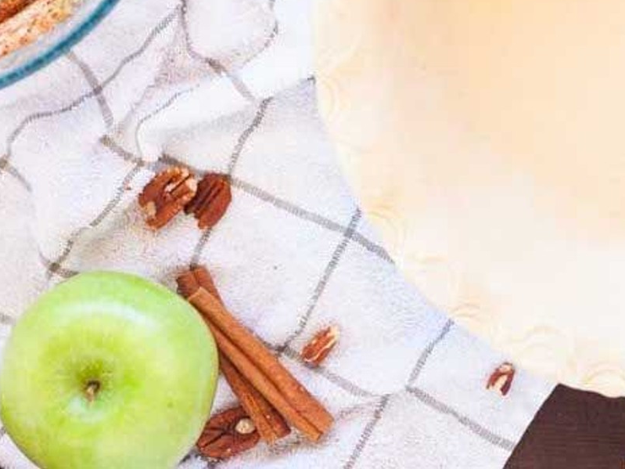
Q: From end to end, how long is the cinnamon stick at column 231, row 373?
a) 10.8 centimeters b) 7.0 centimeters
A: b
